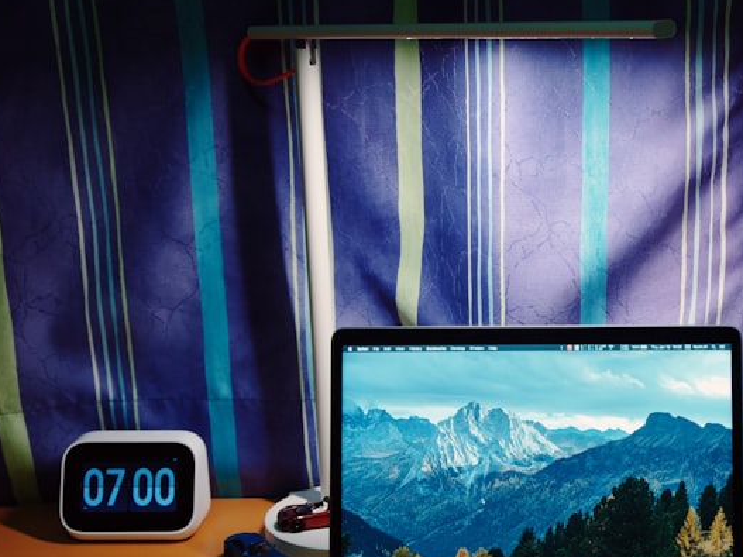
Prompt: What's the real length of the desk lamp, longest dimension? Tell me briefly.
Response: 39.3 cm end to end.

